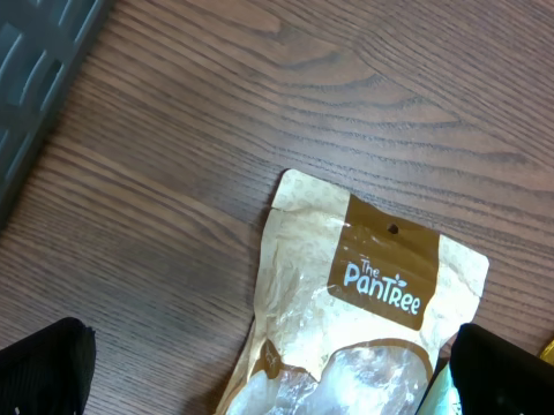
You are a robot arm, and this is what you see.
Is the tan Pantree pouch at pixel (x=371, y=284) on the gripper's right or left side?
right

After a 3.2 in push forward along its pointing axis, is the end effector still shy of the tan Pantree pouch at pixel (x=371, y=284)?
yes

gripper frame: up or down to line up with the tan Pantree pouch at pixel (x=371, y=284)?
down

